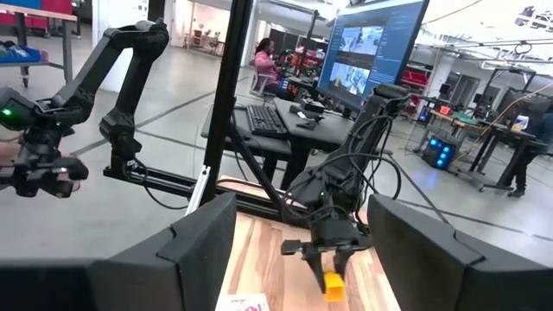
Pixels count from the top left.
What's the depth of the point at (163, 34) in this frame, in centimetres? 65.3 centimetres
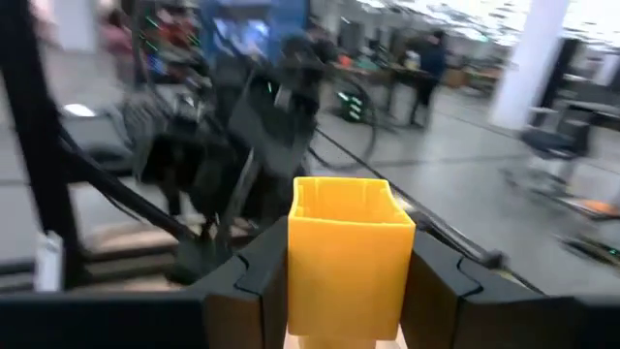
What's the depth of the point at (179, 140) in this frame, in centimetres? 24.1 centimetres
